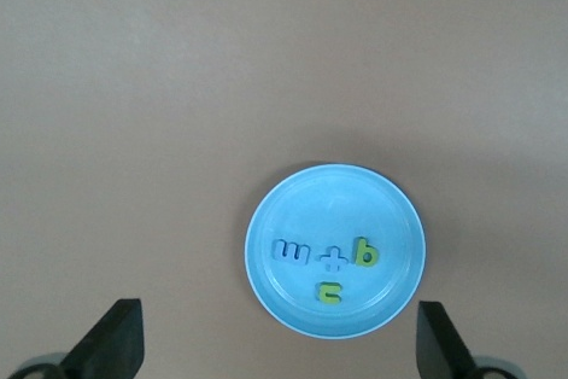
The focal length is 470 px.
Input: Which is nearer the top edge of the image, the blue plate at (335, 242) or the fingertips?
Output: The blue plate at (335, 242).
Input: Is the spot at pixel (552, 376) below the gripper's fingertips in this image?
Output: Yes.
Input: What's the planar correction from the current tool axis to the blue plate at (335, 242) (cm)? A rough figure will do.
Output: 4 centimeters to the right; 7 centimeters down.
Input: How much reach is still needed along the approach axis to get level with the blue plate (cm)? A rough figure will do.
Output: About 37 centimeters.
